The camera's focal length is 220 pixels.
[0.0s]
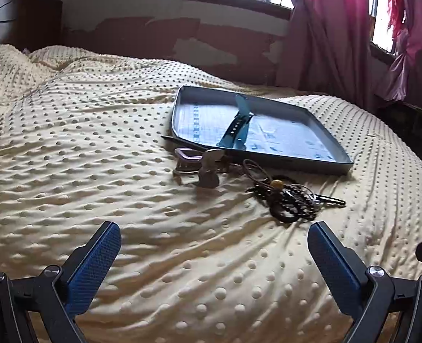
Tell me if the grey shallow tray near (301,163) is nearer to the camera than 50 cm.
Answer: yes
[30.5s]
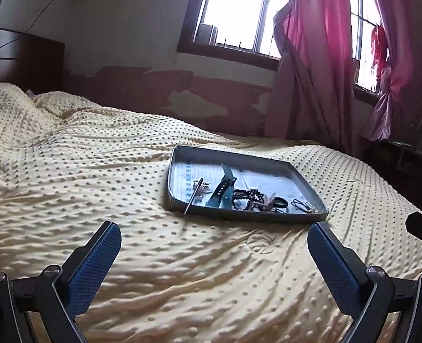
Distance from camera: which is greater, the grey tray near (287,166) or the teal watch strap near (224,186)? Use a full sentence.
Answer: Measured from the camera, the farther of the grey tray near (287,166) and the teal watch strap near (224,186) is the grey tray.
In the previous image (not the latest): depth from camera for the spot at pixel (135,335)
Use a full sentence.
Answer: Looking through the camera, the spot at pixel (135,335) is about 13.0 cm away.
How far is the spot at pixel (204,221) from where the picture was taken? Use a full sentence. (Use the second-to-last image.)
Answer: The camera is separated from the spot at pixel (204,221) by 22.6 cm.
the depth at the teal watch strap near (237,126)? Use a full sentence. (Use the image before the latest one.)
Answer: The distance between the camera and the teal watch strap near (237,126) comes out to 33.6 cm.
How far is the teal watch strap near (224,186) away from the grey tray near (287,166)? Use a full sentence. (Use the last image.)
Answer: The actual distance between the teal watch strap near (224,186) and the grey tray near (287,166) is close to 31.9 cm.
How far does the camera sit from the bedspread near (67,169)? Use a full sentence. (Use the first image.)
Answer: The z-distance from the camera to the bedspread near (67,169) is 21.7 cm.
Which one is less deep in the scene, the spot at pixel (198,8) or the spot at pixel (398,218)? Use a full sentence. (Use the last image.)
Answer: Depth-wise, of the spot at pixel (198,8) and the spot at pixel (398,218), the nearer is the spot at pixel (398,218).
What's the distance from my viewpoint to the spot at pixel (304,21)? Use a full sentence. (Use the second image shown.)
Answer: Looking through the camera, the spot at pixel (304,21) is about 110.0 cm away.
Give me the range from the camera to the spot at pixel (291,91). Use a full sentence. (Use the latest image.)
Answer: Relative to the camera, the spot at pixel (291,91) sits at a depth of 122.6 cm.
